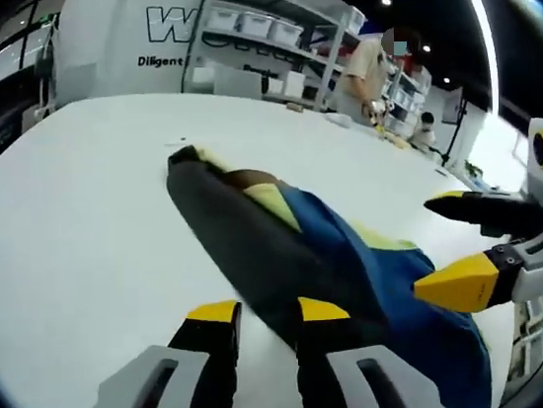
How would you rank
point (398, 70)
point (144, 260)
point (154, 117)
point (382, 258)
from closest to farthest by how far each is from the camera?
point (144, 260) → point (382, 258) → point (154, 117) → point (398, 70)

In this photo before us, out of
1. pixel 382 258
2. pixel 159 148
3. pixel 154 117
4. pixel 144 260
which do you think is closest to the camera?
pixel 144 260

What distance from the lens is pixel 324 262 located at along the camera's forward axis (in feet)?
0.48

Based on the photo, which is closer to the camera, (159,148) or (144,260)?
(144,260)

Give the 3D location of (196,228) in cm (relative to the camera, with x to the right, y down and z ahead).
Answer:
(-6.2, 2.0, 16.7)

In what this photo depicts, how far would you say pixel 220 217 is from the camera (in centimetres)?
16.5

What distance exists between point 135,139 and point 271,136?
27.4 centimetres

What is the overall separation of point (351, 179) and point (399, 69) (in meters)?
3.60

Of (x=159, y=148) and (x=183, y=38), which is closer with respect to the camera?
(x=159, y=148)

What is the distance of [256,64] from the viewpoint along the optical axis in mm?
2218

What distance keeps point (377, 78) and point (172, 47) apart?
206.0 centimetres

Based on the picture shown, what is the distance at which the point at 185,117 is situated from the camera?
440 millimetres

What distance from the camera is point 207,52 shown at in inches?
72.96

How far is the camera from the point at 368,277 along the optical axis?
132mm

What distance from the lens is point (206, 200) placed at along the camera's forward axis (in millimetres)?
176

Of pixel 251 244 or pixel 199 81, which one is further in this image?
pixel 199 81

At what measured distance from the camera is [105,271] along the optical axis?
108 mm

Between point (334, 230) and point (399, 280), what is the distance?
7.1 cm

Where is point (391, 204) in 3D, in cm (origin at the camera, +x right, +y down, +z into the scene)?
(20.4, 0.1, 31.5)

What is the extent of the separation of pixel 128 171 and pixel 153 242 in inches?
4.97

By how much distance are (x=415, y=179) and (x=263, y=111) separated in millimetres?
553

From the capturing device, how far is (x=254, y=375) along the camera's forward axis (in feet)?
0.29

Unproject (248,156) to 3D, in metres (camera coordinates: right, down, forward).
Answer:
(-0.036, -0.074, 0.318)
